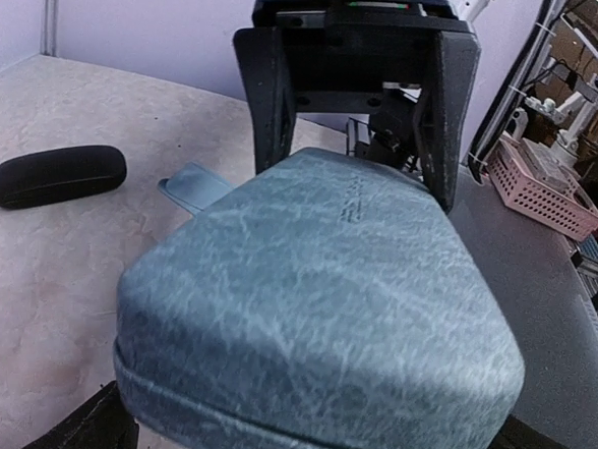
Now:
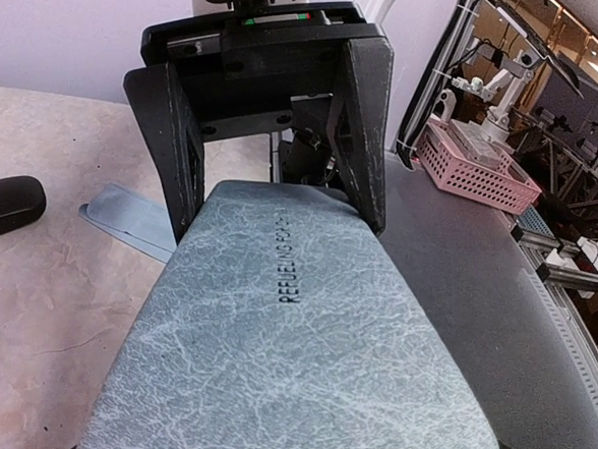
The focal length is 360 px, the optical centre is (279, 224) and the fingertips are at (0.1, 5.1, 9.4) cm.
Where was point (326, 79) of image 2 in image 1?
[417, 69]
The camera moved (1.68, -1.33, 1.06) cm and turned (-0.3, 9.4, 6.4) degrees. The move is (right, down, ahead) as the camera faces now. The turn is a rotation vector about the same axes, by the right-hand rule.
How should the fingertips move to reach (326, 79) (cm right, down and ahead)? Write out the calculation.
In image 1: (417, 69)
Lens distortion: too large to triangulate
Depth ≈ 15.8 cm
Right of the camera ≈ 2.2 cm
Down from the camera ≈ -6.7 cm
Offset = (right, down, depth) - fingertips = (2.2, -6.7, 15.8) - (0.1, 5.1, 9.4) = (2.1, -11.8, 6.4) cm
Is that point where the fingertips would close? no
